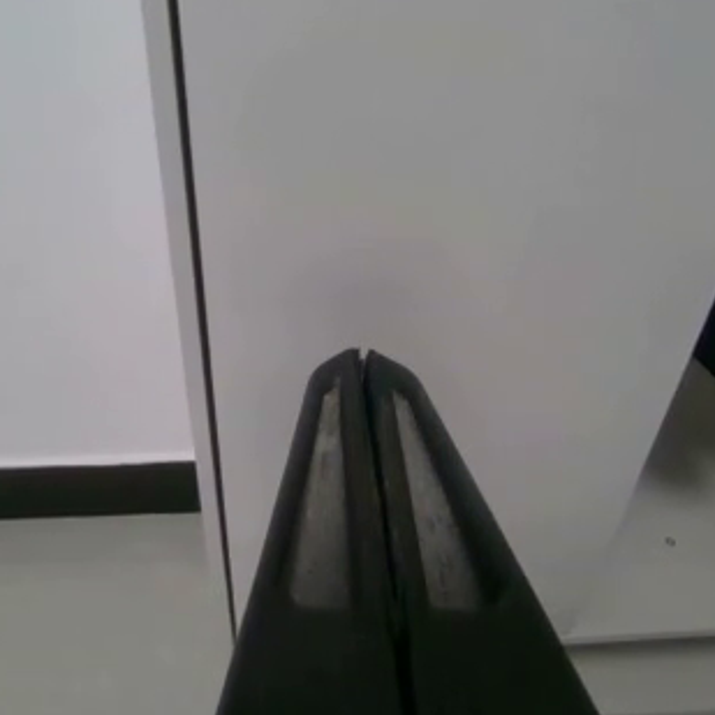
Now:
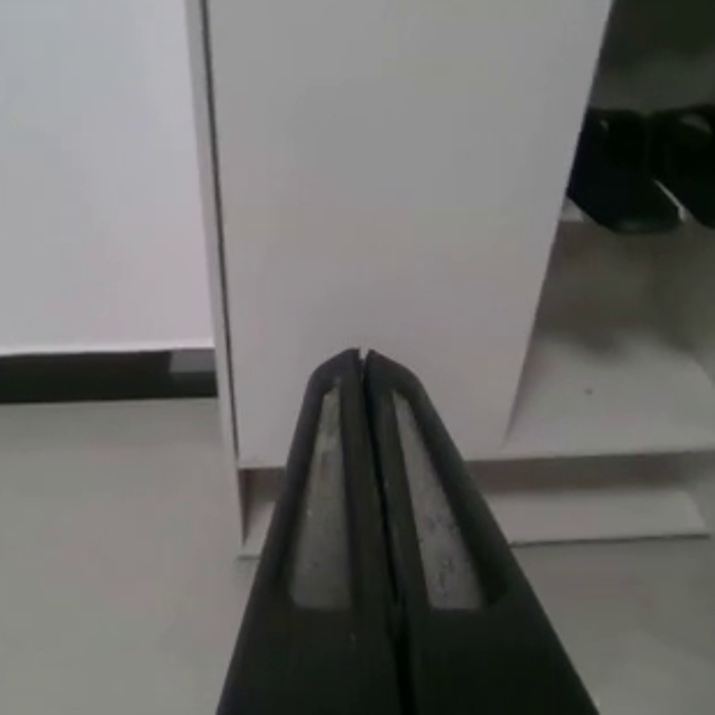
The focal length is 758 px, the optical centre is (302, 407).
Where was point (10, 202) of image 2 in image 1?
out of view
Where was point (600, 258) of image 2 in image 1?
hidden
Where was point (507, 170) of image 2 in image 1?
[610, 338]
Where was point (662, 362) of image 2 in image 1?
out of view
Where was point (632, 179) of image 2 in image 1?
out of view
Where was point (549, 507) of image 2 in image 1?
[615, 673]
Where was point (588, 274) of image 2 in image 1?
hidden
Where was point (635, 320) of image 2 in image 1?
out of view
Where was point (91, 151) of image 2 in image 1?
[51, 246]
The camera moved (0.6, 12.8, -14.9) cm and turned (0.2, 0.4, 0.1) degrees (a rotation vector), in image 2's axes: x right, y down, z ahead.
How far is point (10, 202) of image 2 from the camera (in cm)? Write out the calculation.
Match in image 1: out of view, so can't triangulate
Depth ≈ 77.8 cm
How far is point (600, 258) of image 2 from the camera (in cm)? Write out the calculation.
Match in image 1: hidden, so can't triangulate
Depth ≈ 86.1 cm
